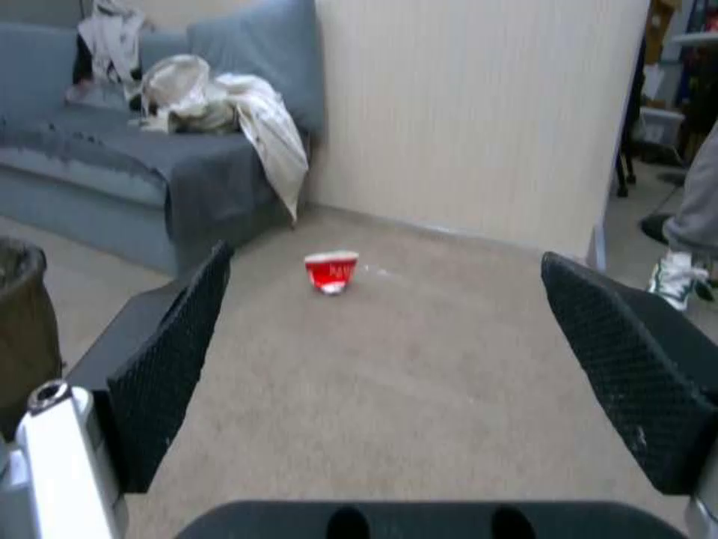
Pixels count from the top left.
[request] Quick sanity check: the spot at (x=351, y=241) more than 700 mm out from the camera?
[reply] Yes.
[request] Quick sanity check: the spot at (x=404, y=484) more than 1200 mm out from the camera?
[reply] No.
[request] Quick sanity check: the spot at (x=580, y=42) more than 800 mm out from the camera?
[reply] Yes.
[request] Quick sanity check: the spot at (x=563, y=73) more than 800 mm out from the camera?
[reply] Yes.
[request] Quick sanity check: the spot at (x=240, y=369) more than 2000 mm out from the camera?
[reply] No.
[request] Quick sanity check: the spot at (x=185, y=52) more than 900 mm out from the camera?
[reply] Yes.
